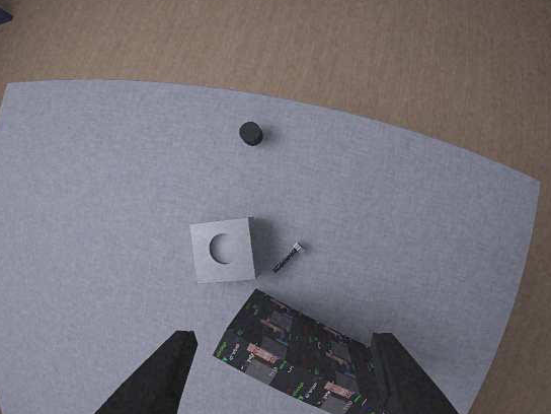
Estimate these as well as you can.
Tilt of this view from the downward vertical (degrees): 7
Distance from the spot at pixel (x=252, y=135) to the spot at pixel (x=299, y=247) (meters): 0.13
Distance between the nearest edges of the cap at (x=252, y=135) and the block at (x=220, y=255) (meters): 0.08
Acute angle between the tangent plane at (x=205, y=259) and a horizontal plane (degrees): 1
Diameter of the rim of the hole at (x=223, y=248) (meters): 0.03
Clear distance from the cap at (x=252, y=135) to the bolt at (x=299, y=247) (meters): 0.12
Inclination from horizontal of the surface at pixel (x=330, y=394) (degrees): 0
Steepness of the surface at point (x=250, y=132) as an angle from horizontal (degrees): 0
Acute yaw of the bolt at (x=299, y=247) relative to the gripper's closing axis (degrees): 45
